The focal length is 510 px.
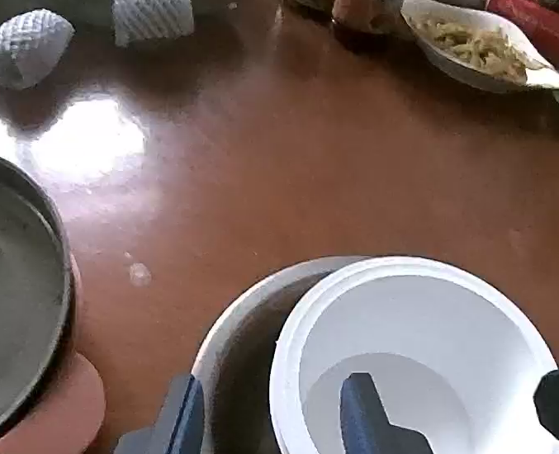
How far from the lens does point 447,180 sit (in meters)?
0.33

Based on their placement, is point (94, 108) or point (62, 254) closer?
point (62, 254)

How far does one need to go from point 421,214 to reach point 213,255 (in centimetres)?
13.3

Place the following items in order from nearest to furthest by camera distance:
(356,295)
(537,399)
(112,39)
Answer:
(537,399) < (356,295) < (112,39)

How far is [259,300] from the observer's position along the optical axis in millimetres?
189

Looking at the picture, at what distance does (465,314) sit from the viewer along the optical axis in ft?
0.62

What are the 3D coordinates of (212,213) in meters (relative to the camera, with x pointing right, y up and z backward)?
(-0.036, 0.007, -0.276)

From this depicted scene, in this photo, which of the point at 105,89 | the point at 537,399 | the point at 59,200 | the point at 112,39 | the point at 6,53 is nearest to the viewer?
the point at 537,399

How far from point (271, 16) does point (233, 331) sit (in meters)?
0.37

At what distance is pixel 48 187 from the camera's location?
268 millimetres

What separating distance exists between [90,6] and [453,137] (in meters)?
0.31

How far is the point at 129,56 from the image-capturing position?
14.73 inches

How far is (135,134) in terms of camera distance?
310mm

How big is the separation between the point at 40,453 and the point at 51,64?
0.916 feet

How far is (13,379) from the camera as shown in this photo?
0.17 metres

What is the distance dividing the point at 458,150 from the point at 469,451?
9.45 inches

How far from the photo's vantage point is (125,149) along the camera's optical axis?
300mm

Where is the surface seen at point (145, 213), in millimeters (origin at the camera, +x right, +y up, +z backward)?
(-72, 8, -267)

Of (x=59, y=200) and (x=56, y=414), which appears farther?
(x=59, y=200)

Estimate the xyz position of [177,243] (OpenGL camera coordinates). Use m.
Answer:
(-0.052, -0.009, -0.257)

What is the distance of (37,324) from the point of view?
17.8cm

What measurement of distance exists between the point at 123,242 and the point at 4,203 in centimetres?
6.9

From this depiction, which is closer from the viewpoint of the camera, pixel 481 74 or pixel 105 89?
pixel 105 89
